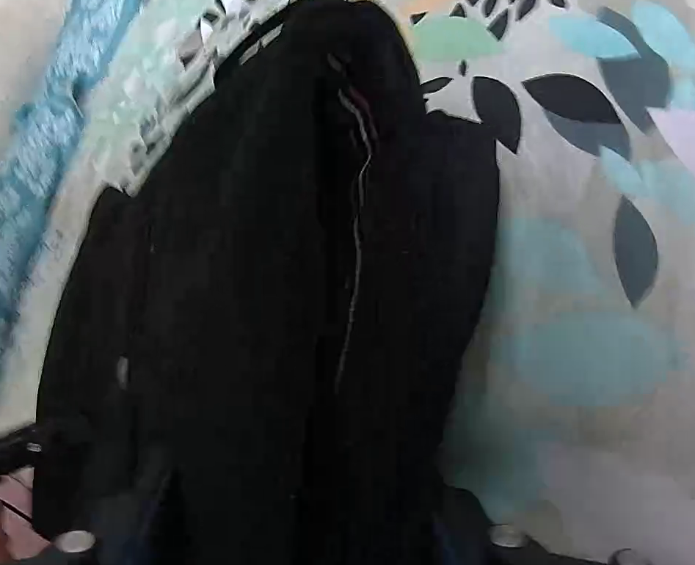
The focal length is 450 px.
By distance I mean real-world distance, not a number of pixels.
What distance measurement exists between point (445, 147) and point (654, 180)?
6.0cm

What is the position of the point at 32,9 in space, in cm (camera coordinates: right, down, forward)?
(-96.4, -94.5, 100.5)

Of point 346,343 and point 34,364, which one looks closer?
point 346,343

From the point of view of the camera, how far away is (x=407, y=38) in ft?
0.579

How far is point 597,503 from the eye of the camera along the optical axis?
0.077 meters

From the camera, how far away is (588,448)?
0.083m

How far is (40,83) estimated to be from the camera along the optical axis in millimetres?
938

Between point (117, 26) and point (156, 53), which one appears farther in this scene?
point (117, 26)

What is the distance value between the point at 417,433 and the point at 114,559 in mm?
71

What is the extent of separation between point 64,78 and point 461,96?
1074 millimetres

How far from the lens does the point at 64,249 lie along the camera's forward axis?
54.5 cm

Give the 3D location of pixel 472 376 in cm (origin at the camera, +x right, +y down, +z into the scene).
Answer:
(3.3, 2.3, 11.2)

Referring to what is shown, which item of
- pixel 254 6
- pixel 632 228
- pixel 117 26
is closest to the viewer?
pixel 632 228

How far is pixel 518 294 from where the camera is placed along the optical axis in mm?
109

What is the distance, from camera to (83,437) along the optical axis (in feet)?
0.757

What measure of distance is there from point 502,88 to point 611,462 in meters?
0.114

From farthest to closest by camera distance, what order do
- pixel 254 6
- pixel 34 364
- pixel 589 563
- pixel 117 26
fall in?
pixel 117 26 > pixel 34 364 > pixel 254 6 > pixel 589 563

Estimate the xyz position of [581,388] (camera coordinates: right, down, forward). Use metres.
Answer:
(0.053, 0.022, 0.089)

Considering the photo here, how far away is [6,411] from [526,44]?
2.728 ft

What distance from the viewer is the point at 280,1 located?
0.299m

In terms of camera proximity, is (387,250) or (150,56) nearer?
(387,250)

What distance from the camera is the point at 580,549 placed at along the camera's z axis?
3.02 inches
